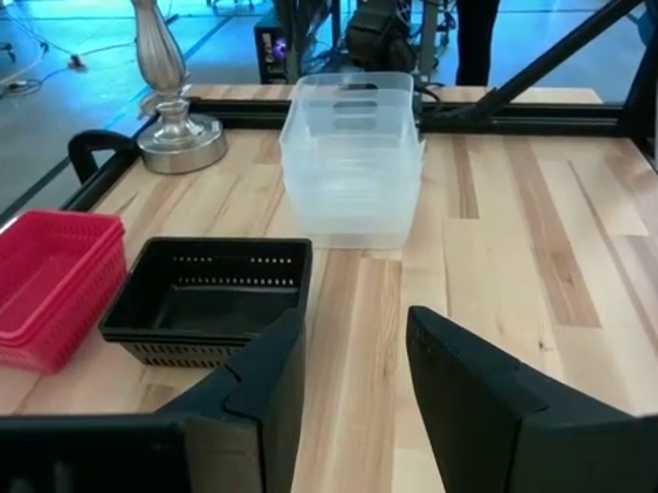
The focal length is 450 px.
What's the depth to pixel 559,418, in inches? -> About 2.3 inches
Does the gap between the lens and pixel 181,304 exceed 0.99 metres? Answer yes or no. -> No
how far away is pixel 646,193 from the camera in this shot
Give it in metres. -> About 0.552 metres
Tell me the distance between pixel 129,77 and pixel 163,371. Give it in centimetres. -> About 387.2 centimetres
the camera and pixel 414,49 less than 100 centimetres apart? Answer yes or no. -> Yes
